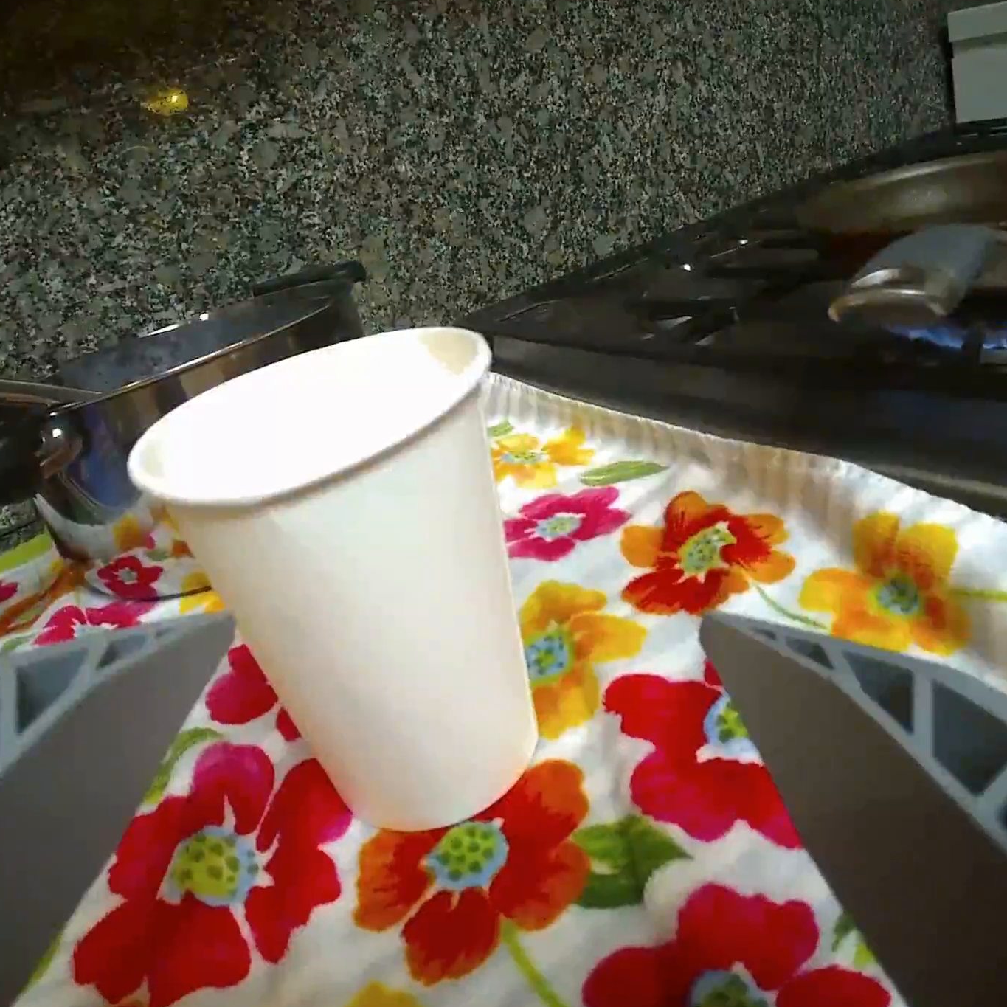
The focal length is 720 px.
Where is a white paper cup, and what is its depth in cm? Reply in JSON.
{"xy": [354, 563], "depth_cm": 13.3}
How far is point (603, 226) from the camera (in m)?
0.728
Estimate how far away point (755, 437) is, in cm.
29.2
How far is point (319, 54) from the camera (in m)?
0.562
